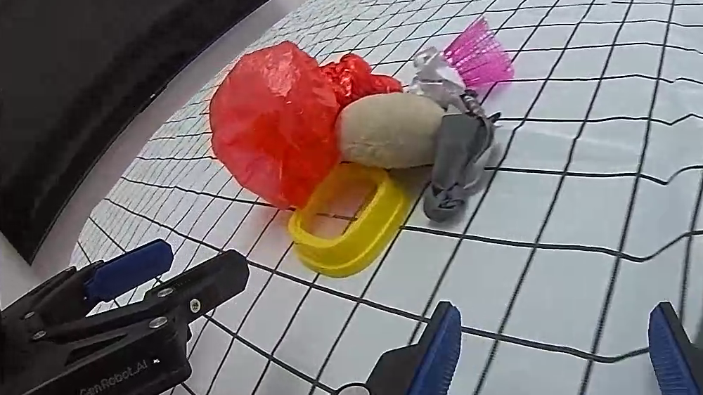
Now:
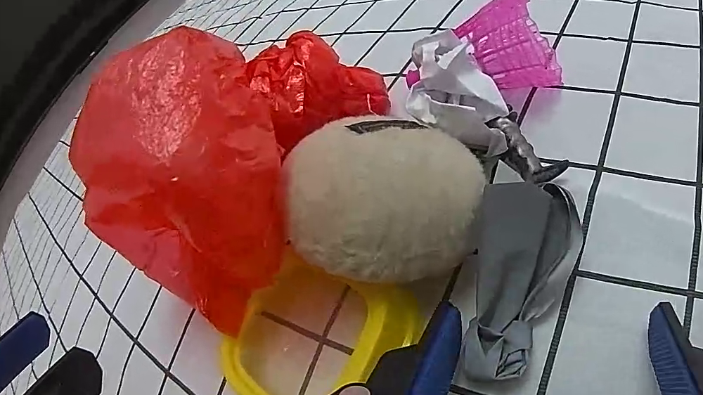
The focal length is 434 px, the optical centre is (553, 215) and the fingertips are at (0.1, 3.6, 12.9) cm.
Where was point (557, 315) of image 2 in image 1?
[483, 190]
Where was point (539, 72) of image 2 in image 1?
[499, 73]
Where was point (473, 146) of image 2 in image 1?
[442, 104]
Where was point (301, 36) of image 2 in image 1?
[350, 56]
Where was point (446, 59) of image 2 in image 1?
[429, 60]
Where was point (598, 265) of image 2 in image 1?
[512, 164]
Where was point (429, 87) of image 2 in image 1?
[421, 77]
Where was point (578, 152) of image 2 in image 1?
[514, 112]
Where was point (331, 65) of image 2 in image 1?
[367, 73]
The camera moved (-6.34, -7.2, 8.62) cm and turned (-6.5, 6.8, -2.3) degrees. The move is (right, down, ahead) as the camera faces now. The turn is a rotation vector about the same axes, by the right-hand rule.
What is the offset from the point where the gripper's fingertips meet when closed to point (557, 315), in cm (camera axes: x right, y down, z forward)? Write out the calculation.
In image 1: (483, 190)
Lens distortion: small
Without the rotation = (483, 190) rotated by (6.5, -6.8, 2.3) degrees = (430, 135)
Shift in y = 135 − 315 = -180 px
Pixels from centre = 135 − 215 = -80 px
Depth = (focal length × move down − pixels from centre × move ahead) ÷ shift = (434 × (-7.2) − (-80) × 8.62) ÷ (-180) = (-3124.8 − (-689.6)) ÷ (-180) = -2435.2 ÷ (-180) = 13.5 cm
Right of the camera = (x − centre x) × depth ÷ focal length = (557 − 553) × 13.5 ÷ 434 = 0.1 cm
Down from the camera = (y − centre y) × depth ÷ focal length = (315 − 215) × 13.5 ÷ 434 = 3.1 cm
From the fingertips = (right, down, depth) − fingertips = (0.1, 3.1, 13.5) − (0.1, 3.6, 12.9) = (0.0, -0.5, 0.6) cm
Would the fingertips close on that exact spot? maybe
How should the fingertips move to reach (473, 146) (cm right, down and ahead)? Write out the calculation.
In image 1: (442, 104)
Lens distortion: small
Without the rotation = (442, 104) rotated by (6.5, -6.8, 2.3) degrees = (386, 38)
Shift in y = 38 − 146 = -108 px
Pixels from centre = 38 − 215 = -177 px
Depth = (focal length × move down − pixels from centre × move ahead) ÷ shift = (434 × (-7.2) − (-177) × 8.62) ÷ (-108) = (-3124.8 − (-1525.74)) ÷ (-108) = -1599.06 ÷ (-108) = 14.8 cm
Right of the camera = (x − centre x) × depth ÷ focal length = (473 − 553) × 14.8 ÷ 434 = -2.7 cm
Down from the camera = (y − centre y) × depth ÷ focal length = (146 − 215) × 14.8 ÷ 434 = -2.4 cm
From the fingertips = (right, down, depth) − fingertips = (-2.7, -2.4, 14.8) − (0.1, 3.6, 12.9) = (-2.8, -6.0, 1.9) cm
Would the fingertips close on that exact spot? no
